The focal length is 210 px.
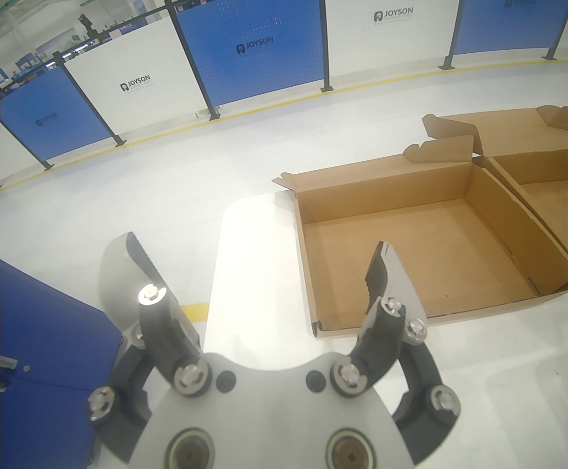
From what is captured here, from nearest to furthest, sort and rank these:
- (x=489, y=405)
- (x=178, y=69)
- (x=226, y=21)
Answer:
(x=489, y=405), (x=226, y=21), (x=178, y=69)

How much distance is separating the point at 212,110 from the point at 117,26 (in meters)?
1.37

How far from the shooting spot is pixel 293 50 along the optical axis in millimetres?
2413

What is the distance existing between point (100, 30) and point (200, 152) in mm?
1948

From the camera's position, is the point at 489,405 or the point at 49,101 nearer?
the point at 489,405

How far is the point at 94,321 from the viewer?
928mm

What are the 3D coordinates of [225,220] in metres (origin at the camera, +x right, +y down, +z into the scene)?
(-0.112, -0.031, 0.473)

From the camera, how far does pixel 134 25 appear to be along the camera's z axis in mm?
2189

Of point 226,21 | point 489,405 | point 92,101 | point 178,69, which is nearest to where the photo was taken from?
point 489,405

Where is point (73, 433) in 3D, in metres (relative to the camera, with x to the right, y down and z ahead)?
(-0.851, 0.838, 0.776)

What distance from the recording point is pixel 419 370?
0.07 metres

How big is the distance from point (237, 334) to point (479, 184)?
1.524ft

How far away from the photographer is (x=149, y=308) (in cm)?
7.3

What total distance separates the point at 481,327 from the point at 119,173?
322.8 cm

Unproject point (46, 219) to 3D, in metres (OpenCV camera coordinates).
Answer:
(-2.543, -0.161, 2.191)

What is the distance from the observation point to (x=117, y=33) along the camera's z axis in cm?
222.3

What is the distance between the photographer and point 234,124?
2670 mm

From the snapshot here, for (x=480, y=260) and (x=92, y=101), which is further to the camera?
(x=92, y=101)

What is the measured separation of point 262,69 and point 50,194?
318.0cm

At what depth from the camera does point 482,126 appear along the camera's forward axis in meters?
0.45

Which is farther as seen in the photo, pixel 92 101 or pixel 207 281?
pixel 92 101

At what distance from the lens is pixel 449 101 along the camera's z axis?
1962 mm

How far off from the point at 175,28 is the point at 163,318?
10.981 feet
